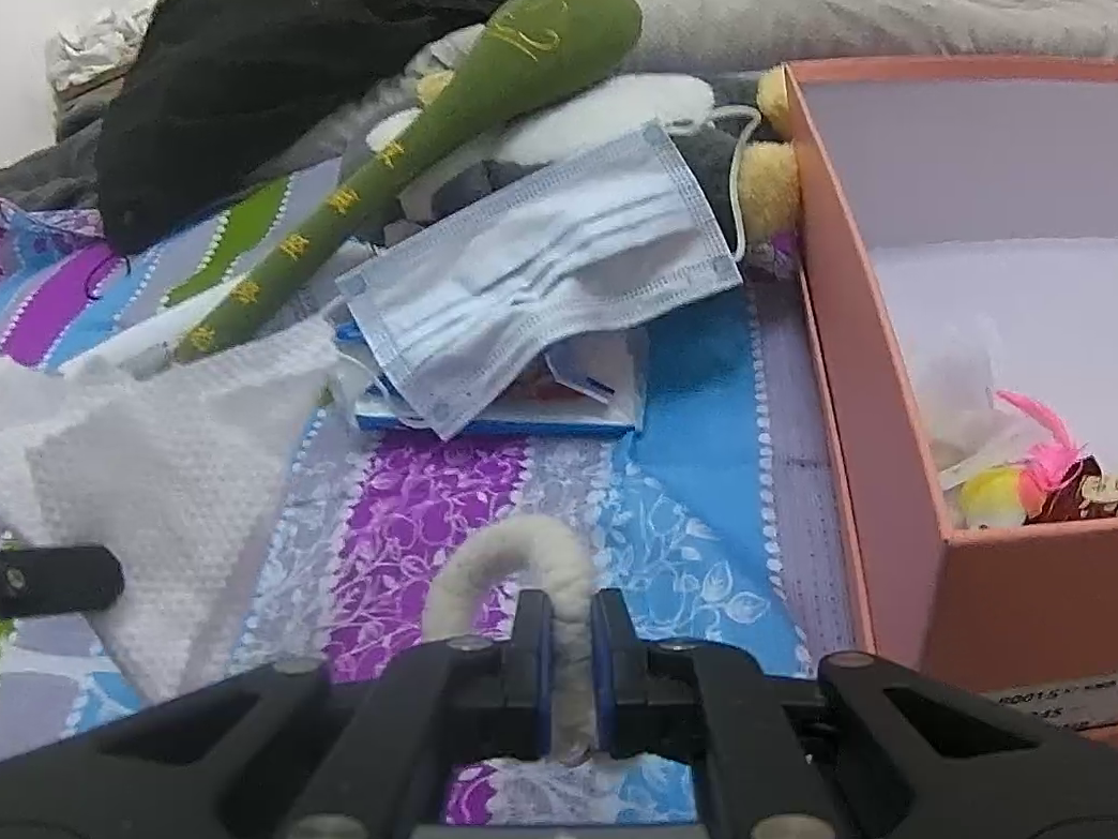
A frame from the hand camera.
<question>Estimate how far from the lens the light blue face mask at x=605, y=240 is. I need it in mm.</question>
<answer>362 millimeters</answer>
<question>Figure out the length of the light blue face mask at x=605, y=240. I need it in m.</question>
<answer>0.172 meters</answer>
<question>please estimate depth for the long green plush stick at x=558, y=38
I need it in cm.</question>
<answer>42.3 centimeters</answer>
